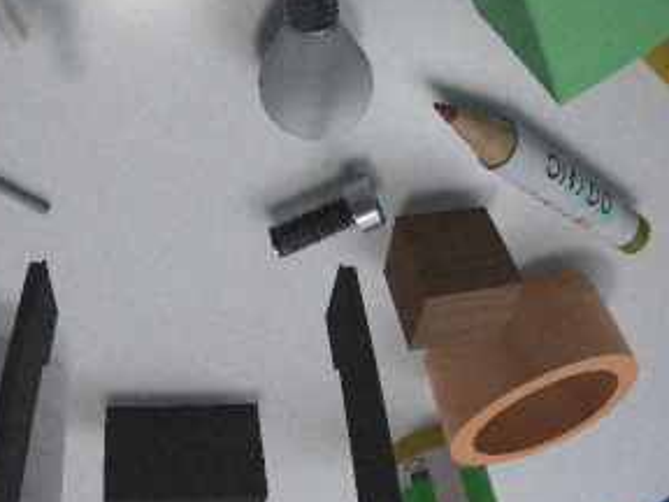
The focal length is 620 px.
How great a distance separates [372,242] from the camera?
23.7 cm

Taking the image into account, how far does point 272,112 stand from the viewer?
0.508 ft

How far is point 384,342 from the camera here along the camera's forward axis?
0.291 metres

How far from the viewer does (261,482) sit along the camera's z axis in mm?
280

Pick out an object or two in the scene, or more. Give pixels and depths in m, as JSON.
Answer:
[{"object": "bolt", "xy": [331, 219], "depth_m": 0.202}, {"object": "bulb", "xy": [314, 61], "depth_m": 0.144}, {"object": "block", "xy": [449, 277], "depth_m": 0.211}]
